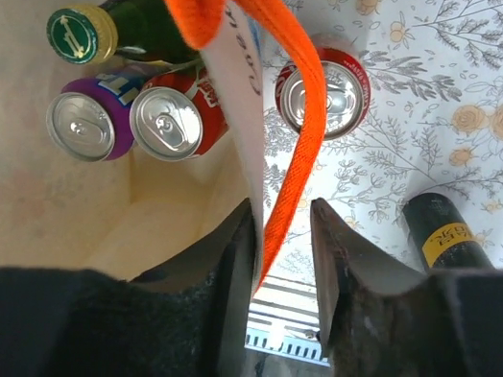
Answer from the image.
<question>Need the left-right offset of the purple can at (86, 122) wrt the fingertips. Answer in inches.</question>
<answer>5.6 in left</answer>
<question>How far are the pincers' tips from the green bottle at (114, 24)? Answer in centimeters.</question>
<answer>12.9 cm</answer>
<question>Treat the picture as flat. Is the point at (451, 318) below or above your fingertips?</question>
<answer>below</answer>
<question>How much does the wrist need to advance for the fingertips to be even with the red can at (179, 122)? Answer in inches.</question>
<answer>3.9 in</answer>
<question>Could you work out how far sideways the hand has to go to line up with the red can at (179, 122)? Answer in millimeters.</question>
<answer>73 mm left</answer>
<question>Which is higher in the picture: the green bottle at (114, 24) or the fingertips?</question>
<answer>the green bottle at (114, 24)</answer>
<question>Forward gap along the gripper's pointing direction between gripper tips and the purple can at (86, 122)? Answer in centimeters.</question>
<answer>10.5 cm</answer>
